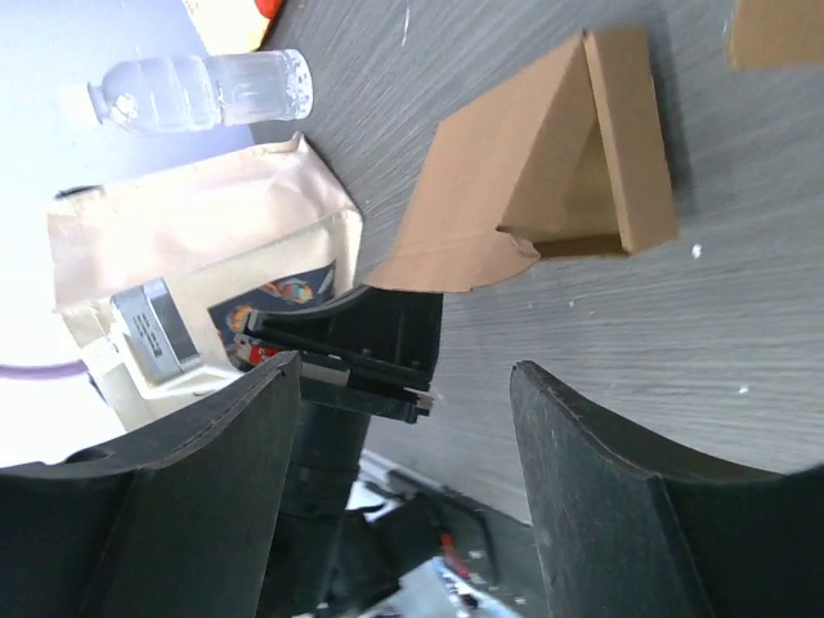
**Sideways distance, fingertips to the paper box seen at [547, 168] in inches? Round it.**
2 in right

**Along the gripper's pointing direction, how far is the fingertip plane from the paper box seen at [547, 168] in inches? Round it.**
approximately 3 in

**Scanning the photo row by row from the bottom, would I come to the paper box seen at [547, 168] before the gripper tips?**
no

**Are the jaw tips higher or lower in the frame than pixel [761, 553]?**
higher

